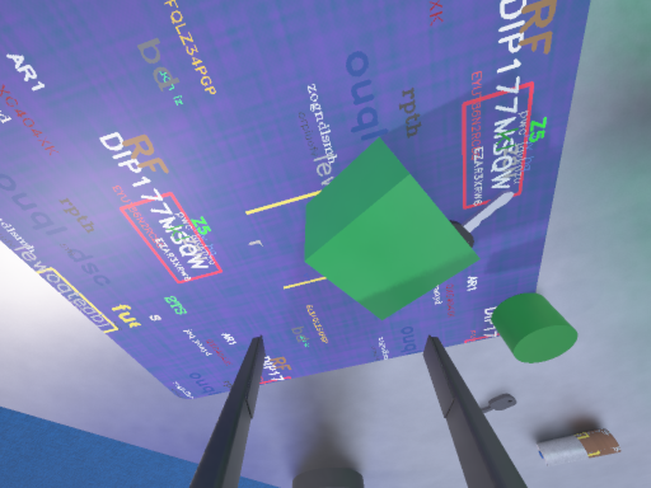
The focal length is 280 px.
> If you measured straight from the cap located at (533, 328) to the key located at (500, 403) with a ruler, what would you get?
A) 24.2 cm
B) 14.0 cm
B
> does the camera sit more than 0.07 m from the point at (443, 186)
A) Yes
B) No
A
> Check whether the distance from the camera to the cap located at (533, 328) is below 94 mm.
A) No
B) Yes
A
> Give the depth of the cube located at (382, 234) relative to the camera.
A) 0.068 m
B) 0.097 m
B
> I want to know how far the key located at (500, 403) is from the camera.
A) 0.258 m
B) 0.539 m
A
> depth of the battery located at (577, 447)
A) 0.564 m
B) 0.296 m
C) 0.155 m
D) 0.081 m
B
